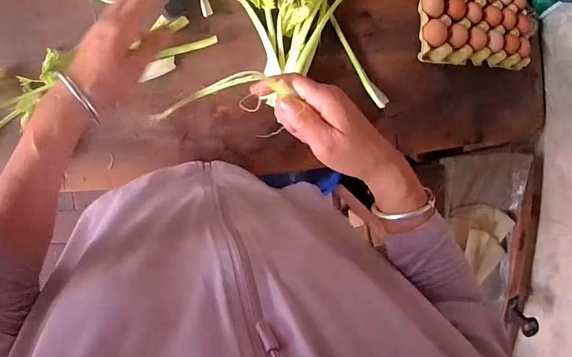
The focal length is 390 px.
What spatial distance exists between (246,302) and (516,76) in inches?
31.57

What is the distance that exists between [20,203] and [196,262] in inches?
5.54

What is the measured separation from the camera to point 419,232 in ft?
1.096

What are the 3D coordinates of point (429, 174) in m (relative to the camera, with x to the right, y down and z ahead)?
(0.279, 0.001, 0.724)

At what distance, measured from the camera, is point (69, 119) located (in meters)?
0.257

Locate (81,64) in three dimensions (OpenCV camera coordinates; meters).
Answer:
(-0.160, -0.086, 0.265)

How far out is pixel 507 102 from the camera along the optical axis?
763mm

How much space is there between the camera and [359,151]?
0.299 meters

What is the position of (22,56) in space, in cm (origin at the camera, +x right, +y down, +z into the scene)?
(-42.1, -18.3, 49.4)

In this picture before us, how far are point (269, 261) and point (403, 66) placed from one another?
49.5 cm

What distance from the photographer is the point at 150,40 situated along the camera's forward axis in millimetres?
292

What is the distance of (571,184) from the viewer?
2.477ft

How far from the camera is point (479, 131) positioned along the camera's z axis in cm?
75.4

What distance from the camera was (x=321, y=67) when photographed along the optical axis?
23.71 inches

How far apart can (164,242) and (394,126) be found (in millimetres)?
485

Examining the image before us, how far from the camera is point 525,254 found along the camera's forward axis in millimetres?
853
